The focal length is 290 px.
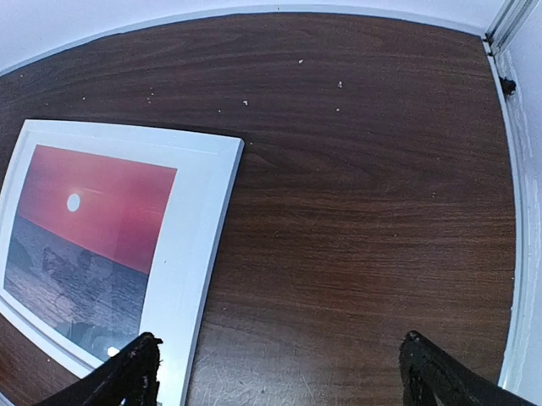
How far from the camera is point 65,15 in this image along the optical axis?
0.358 metres

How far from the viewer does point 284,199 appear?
291 mm

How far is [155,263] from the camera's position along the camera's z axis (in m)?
0.290

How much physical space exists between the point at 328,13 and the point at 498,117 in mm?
270

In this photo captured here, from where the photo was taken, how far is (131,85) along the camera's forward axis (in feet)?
1.172

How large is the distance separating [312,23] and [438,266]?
34.2 centimetres

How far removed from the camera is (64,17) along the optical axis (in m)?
0.361

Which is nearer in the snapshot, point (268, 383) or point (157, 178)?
point (268, 383)

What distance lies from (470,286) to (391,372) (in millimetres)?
122

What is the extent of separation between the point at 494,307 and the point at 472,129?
206 mm

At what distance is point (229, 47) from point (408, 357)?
0.387 meters

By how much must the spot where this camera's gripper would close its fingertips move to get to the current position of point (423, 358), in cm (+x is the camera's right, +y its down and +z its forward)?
(4.6, -0.4, -1.8)

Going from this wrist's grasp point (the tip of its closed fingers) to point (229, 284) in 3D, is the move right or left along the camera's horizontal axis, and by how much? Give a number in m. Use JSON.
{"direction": "left", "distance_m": 0.047}

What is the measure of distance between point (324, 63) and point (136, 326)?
15.09 inches

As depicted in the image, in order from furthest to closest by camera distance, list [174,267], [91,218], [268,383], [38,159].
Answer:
1. [38,159]
2. [91,218]
3. [174,267]
4. [268,383]

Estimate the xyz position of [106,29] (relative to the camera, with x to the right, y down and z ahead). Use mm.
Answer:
(-315, -322, 404)

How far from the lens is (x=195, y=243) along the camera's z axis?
28.8 cm

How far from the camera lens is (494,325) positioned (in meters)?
0.230

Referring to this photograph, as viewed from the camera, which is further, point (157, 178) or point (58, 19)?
point (58, 19)

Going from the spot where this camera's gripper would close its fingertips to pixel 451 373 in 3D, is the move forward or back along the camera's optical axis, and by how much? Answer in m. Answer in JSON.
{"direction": "back", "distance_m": 0.033}

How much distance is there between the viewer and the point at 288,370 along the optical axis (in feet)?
0.826

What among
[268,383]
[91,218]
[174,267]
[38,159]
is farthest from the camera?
[38,159]

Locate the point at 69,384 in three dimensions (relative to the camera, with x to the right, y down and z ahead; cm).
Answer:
(-29.0, 25.8, 27.4)

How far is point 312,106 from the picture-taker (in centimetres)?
31.0

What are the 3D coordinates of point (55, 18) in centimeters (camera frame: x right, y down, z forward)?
(-42.1, -35.2, 35.7)

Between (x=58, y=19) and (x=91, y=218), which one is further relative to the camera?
(x=58, y=19)

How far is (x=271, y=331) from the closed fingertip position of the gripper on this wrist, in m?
0.186
